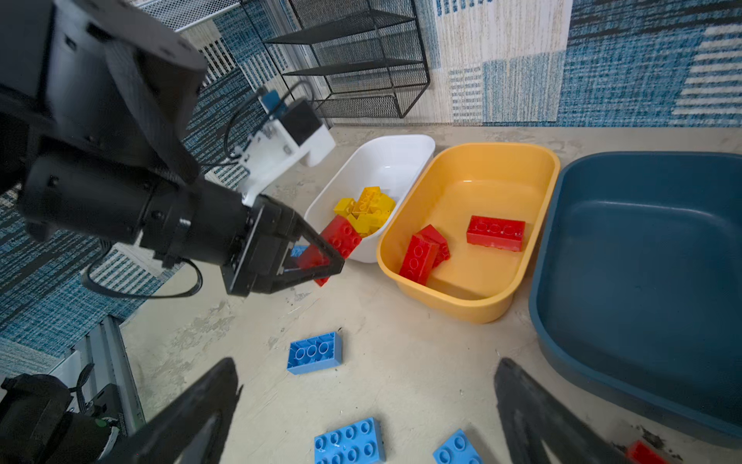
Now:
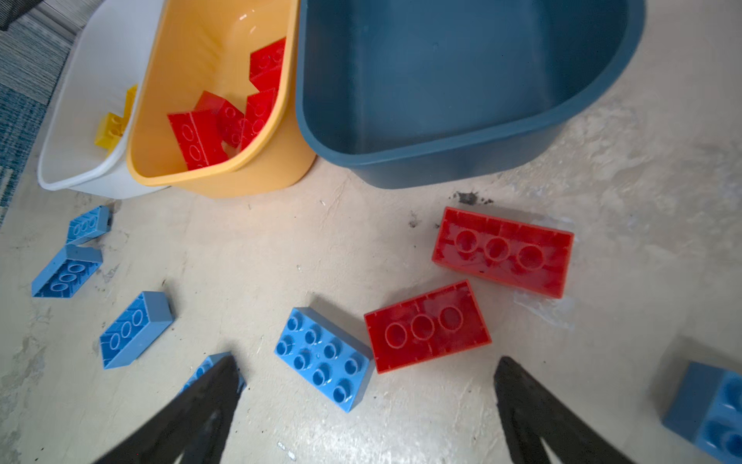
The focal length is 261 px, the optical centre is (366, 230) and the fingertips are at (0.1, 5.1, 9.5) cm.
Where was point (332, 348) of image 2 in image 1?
out of view
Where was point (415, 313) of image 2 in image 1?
out of view
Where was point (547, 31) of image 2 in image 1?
out of view
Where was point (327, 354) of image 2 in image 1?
out of view
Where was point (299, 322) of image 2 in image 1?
[465, 445]
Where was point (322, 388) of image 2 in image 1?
out of view
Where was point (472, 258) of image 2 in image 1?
out of view
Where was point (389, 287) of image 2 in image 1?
out of view
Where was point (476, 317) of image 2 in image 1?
out of view
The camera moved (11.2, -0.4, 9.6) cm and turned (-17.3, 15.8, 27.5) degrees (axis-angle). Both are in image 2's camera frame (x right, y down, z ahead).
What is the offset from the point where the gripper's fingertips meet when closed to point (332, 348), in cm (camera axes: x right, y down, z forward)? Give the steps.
In image 1: out of view, so can't triangulate
Depth ≈ 16.7 cm
Right of the camera ≈ -2.2 cm
Down from the camera ≈ 7.0 cm
From the fingertips = (right, down, depth) - fingertips = (-2.2, 7.0, 16.7) - (0.1, 5.1, 9.5) = (-2.3, 1.9, 7.2) cm
Between the fingers? no
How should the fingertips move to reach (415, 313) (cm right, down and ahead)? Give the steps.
In image 1: out of view, so can't triangulate
Depth ≈ 15.6 cm
Right of the camera ≈ 2.9 cm
Down from the camera ≈ 4.7 cm
From the fingertips = (right, down, depth) - fingertips = (2.9, 4.7, 15.6) - (0.1, 5.1, 9.5) = (2.8, -0.4, 6.1) cm
Between the fingers? no
